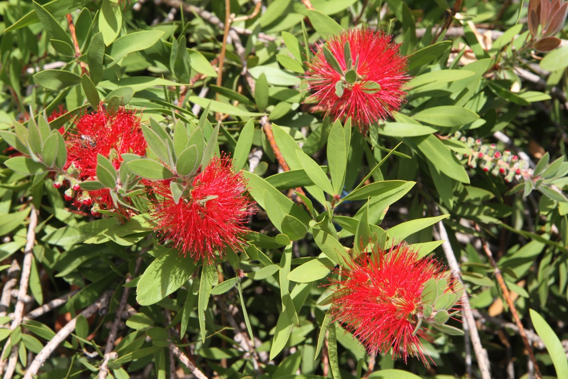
lens-to-seed capsule cluster seen at (493,159) distance: 46.3 cm
the thin brown stick seen at (275,147) distance to camera: 44.8 cm
nearer to lens (pixel (85,252) / the flower cluster seen at (394,300)): The flower cluster seen at (394,300)
